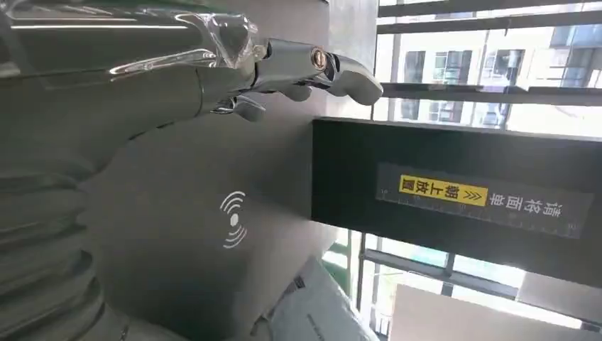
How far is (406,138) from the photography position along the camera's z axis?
0.340 meters

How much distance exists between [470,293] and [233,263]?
2.509 meters

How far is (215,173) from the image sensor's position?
250 millimetres

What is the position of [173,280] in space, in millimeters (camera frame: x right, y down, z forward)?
(-98, 80, 224)

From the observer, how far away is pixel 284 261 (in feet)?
1.263

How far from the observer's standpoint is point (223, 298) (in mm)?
285

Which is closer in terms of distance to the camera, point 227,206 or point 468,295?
point 227,206

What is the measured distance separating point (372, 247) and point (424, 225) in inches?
90.58

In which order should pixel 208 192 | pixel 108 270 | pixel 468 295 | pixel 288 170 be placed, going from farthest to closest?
pixel 468 295 → pixel 288 170 → pixel 208 192 → pixel 108 270

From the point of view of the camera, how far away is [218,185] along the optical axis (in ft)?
0.839

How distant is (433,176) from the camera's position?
1.099ft

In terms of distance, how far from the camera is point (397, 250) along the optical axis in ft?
8.137

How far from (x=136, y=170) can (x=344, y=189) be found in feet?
0.839

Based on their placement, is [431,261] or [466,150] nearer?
[466,150]

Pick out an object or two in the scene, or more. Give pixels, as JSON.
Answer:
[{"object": "parcel", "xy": [319, 312]}]

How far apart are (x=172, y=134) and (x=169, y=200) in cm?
4.6

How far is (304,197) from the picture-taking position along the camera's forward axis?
399 mm

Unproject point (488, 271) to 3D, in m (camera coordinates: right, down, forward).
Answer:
(1.371, 0.751, 2.272)
